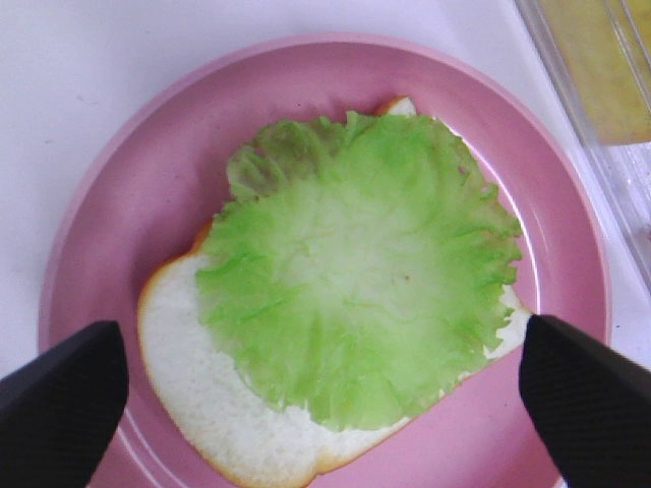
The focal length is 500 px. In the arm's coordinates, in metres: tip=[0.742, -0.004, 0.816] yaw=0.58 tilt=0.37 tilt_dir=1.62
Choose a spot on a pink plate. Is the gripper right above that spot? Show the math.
Pink plate: pixel (155, 185)
Spot straight below the gripper: (289, 305)
Error right in the image ≈ -0.046 m
Error up in the image ≈ 0.041 m
Image right, in the arm's axes = (cos(yaw), sin(yaw)) = (cos(0.58), sin(0.58)) = (0.836, 0.548)
Image up, in the arm's axes = (-sin(yaw), cos(yaw)) = (-0.548, 0.836)
Move = error right × image right + error up × image up = -0.046 × (0.836, 0.548) + 0.041 × (-0.548, 0.836) = (-0.061, 0.009) m
Target = tip + move = (0.742, -0.004) + (-0.061, 0.009) = (0.681, 0.005) m
Length of the move = √((-0.061)² + 0.009²) = 0.062 m
Lined up (within 0.02 m)? 0.062 ≥ 0.02, so no
